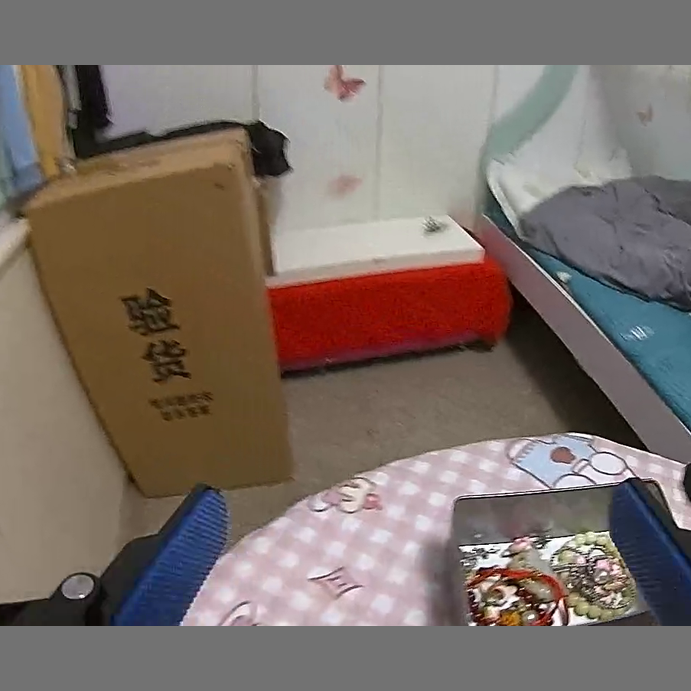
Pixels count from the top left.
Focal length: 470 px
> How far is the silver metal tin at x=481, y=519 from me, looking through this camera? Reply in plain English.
Measured from the camera, the silver metal tin at x=481, y=519 is 279 mm away.
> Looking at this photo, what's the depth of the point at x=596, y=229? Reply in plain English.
The point at x=596, y=229 lies at roughly 1210 mm from the camera.
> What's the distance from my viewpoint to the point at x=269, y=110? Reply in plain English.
In camera coordinates, the point at x=269, y=110 has a depth of 1329 mm.
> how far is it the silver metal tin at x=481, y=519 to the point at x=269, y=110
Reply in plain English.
The silver metal tin at x=481, y=519 and the point at x=269, y=110 sit about 1383 mm from each other.
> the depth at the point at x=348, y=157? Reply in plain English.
Seen from the camera, the point at x=348, y=157 lies at a depth of 1462 mm.
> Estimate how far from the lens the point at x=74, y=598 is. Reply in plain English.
As far as I can tell, the point at x=74, y=598 is 67 mm from the camera.
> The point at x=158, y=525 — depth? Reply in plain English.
Measured from the camera, the point at x=158, y=525 is 1110 mm away.
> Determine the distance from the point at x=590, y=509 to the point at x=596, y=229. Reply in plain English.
The vector from the point at x=590, y=509 to the point at x=596, y=229 has a length of 1183 mm.
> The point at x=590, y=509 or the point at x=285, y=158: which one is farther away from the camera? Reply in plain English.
Out of the point at x=590, y=509 and the point at x=285, y=158, the one further from the camera is the point at x=285, y=158.
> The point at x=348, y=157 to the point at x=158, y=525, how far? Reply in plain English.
The 3D distance between the point at x=348, y=157 and the point at x=158, y=525 comes to 1234 mm.
